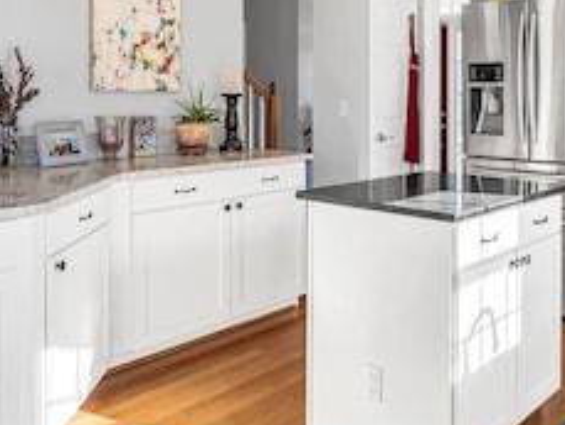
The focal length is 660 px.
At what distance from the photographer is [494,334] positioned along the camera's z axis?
2.21 metres

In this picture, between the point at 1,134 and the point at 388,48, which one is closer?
the point at 1,134

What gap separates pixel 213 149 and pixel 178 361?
4.07ft

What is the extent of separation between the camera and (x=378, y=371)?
2.26 meters

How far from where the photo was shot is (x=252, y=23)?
7094mm

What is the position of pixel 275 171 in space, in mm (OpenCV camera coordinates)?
(-17, -237, 3621)

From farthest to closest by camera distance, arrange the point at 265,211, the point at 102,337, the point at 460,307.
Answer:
the point at 265,211 → the point at 102,337 → the point at 460,307

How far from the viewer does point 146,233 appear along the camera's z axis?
3153 mm

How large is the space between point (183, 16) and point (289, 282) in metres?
1.65

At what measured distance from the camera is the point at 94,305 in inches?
114

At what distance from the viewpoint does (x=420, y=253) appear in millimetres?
2053

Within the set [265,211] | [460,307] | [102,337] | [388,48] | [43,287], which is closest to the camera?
[460,307]

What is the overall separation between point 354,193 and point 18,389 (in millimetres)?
1234

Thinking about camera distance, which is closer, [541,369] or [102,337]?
[541,369]

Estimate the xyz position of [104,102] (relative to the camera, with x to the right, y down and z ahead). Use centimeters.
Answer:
(-91, -60, 362)

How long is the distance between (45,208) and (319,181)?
2823mm

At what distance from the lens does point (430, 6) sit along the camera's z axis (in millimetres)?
4851

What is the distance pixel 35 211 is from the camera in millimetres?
2309

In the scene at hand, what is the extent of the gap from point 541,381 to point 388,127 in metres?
2.65

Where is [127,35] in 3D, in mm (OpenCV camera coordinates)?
(-813, -967, 3618)

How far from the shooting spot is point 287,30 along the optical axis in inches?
266

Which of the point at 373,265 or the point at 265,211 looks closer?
the point at 373,265

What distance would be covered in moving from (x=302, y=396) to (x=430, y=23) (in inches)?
123
